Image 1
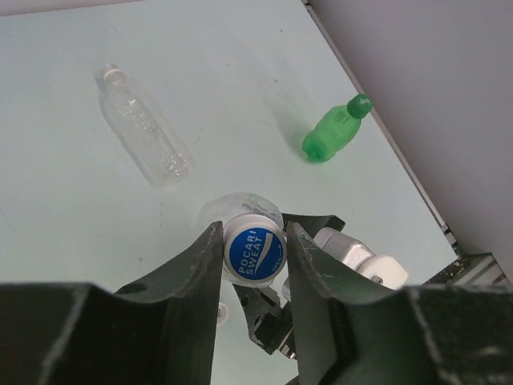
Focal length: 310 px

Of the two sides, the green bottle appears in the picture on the right.
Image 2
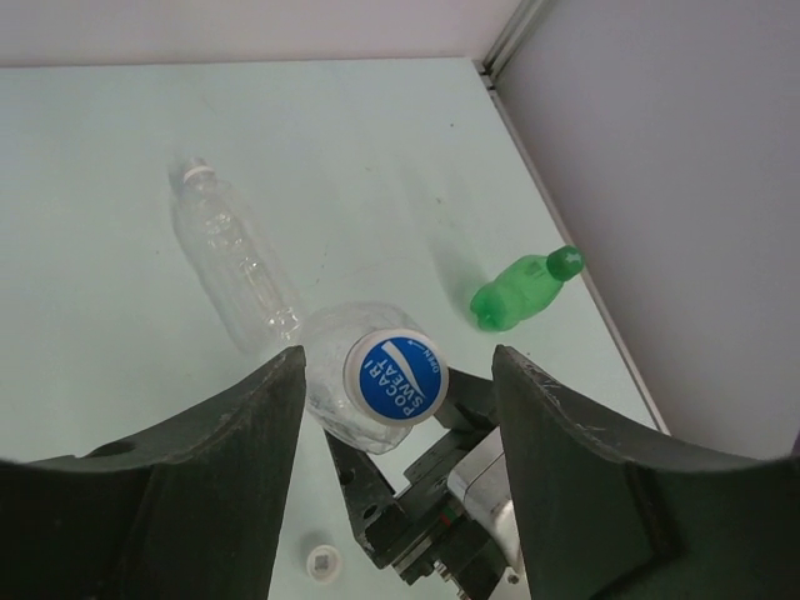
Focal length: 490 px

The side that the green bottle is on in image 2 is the right.
